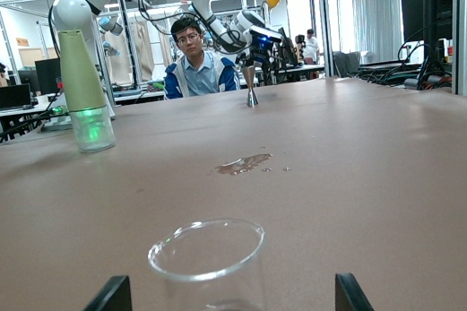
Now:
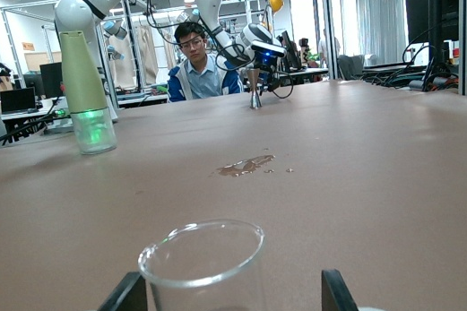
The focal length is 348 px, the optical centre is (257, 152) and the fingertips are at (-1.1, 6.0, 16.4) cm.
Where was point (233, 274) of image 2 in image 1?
[236, 269]
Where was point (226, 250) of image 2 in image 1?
[228, 247]
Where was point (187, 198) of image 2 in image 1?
[187, 196]
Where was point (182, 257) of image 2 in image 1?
[187, 253]
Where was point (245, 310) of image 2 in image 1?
[246, 303]
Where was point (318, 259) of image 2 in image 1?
[314, 255]
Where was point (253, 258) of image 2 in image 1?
[254, 255]
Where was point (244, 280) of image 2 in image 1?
[245, 275]
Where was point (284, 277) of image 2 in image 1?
[282, 272]
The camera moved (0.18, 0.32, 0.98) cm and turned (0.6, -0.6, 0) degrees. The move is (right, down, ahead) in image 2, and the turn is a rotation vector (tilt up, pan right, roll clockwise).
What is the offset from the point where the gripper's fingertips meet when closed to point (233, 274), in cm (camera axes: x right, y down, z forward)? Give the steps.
Match in image 1: (236, 269)
Lens distortion: small
Without the rotation = (236, 269) rotated by (-0.6, 0.6, 0) degrees = (240, 273)
Parallax in x = 240 - 233 = 7 px, too small to triangulate
Estimated depth: about 14.4 cm
Right of the camera = (x - centre x) * depth / focal length = (233 - 257) * 14.4 / 348 = -1.0 cm
Down from the camera = (y - centre y) * depth / focal length = (274 - 152) * 14.4 / 348 = 5.0 cm
Offset = (right, down, depth) - fingertips = (-1.0, 5.0, 14.4) - (-1.1, 6.0, 16.4) = (0.1, -1.0, -2.0) cm
Would the fingertips close on that exact spot? maybe
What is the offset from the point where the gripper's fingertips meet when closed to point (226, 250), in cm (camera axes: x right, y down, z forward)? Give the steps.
Match in image 1: (228, 247)
Lens distortion: small
Without the rotation = (228, 247) rotated by (-0.6, 0.6, 0) degrees = (232, 251)
Parallax in x = 232 - 226 = 6 px, too small to triangulate
Estimated depth: about 18.5 cm
Right of the camera = (x - centre x) * depth / focal length = (226 - 257) * 18.5 / 348 = -1.6 cm
Down from the camera = (y - centre y) * depth / focal length = (250 - 152) * 18.5 / 348 = 5.2 cm
Offset = (right, down, depth) - fingertips = (-1.6, 5.2, 18.5) - (-1.1, 6.0, 16.4) = (-0.5, -0.8, 2.1) cm
Would the fingertips close on that exact spot? no
